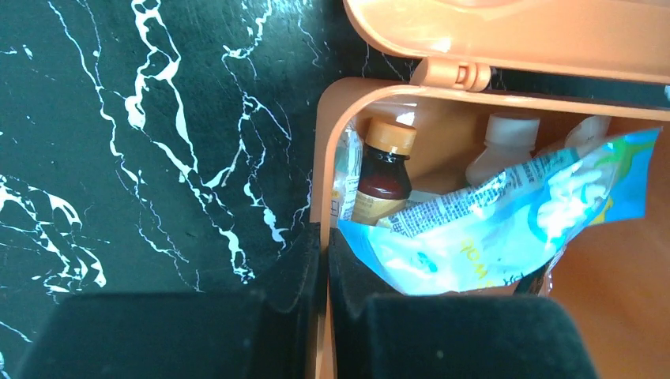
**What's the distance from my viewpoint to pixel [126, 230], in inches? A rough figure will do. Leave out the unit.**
10

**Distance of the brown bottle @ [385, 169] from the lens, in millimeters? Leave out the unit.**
180

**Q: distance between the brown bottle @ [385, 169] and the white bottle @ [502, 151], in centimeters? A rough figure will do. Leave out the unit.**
8

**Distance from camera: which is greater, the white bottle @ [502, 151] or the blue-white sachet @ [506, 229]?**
white bottle

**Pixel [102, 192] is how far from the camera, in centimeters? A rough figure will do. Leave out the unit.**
23

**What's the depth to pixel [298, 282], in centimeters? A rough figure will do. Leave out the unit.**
8

